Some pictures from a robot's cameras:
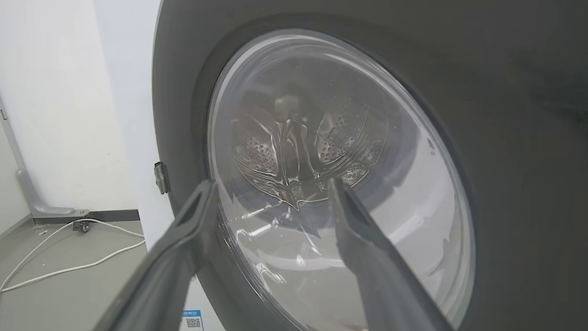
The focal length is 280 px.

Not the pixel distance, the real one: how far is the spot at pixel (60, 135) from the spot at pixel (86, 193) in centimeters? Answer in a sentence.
The spot at pixel (86, 193) lies at a distance from the spot at pixel (60, 135) of about 25 centimetres.

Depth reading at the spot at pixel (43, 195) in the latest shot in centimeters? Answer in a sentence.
Looking through the camera, the spot at pixel (43, 195) in the latest shot is about 103 centimetres away.

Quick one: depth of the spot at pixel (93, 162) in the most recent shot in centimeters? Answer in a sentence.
From where the picture was taken, the spot at pixel (93, 162) in the most recent shot is about 101 centimetres away.

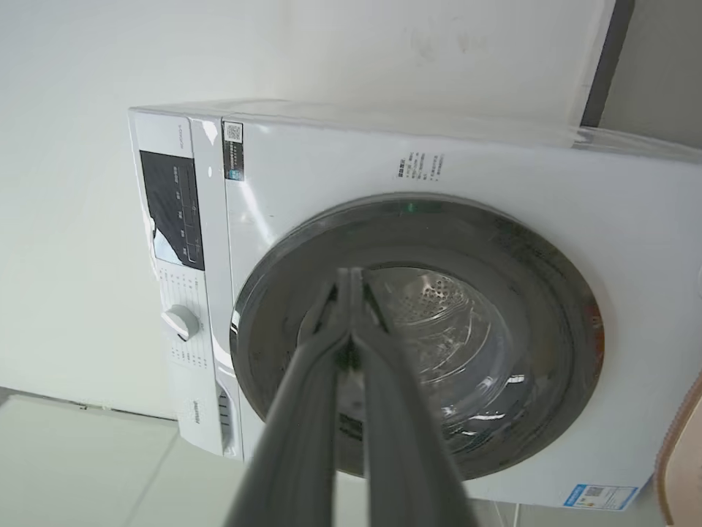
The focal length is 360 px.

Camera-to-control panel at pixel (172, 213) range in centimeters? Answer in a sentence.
Measured from the camera, the control panel at pixel (172, 213) is 47 centimetres away.

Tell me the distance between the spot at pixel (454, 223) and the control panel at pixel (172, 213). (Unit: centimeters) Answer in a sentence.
The segment joining the spot at pixel (454, 223) and the control panel at pixel (172, 213) has a length of 36 centimetres.

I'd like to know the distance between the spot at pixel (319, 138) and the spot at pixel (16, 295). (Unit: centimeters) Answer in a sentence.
The direct distance between the spot at pixel (319, 138) and the spot at pixel (16, 295) works out to 152 centimetres.

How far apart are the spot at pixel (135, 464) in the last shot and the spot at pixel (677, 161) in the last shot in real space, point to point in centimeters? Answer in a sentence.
The 3D distance between the spot at pixel (135, 464) in the last shot and the spot at pixel (677, 161) in the last shot comes to 175 centimetres.

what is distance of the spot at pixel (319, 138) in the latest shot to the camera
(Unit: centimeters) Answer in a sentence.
The spot at pixel (319, 138) in the latest shot appears at a camera distance of 40 centimetres.

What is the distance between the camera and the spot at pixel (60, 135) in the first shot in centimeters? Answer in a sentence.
The spot at pixel (60, 135) in the first shot sits 96 centimetres from the camera.

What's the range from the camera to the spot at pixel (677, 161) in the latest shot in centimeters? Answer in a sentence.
The camera depth at the spot at pixel (677, 161) in the latest shot is 39 centimetres.

